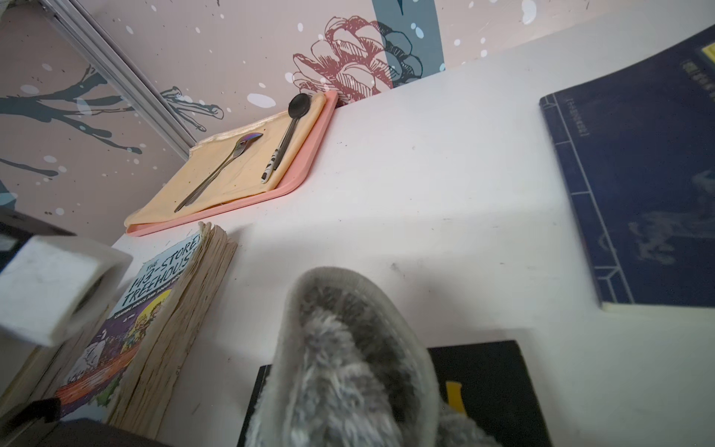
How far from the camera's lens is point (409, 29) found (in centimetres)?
35.6

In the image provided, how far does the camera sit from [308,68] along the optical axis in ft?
1.410

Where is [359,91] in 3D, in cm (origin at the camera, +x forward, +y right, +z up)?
(43.2, 0.9, 21.3)

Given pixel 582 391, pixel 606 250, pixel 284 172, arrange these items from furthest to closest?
pixel 284 172
pixel 606 250
pixel 582 391

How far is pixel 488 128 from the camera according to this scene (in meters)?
0.224

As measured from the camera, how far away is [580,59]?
9.39 inches

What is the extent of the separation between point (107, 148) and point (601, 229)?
0.752 meters

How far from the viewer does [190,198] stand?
0.394 m

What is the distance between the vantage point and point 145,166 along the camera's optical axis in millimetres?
569

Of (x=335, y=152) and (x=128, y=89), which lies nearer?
(x=335, y=152)

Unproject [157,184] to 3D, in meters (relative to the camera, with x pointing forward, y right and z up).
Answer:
(0.590, -0.463, 0.086)

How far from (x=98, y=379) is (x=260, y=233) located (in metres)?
0.153

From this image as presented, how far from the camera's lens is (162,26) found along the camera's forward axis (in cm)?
43.9

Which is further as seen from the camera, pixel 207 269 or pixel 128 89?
pixel 128 89

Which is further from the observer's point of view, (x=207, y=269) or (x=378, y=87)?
(x=378, y=87)

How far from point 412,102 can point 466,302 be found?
26.9 centimetres

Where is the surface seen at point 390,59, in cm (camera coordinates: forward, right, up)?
(38.7, 5.7, 23.8)

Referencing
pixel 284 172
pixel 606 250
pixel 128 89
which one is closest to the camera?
pixel 606 250

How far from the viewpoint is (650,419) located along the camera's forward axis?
0.286ft

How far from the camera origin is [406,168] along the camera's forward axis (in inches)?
9.29

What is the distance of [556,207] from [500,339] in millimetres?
87

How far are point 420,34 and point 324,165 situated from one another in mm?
233

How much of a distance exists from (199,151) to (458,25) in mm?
522
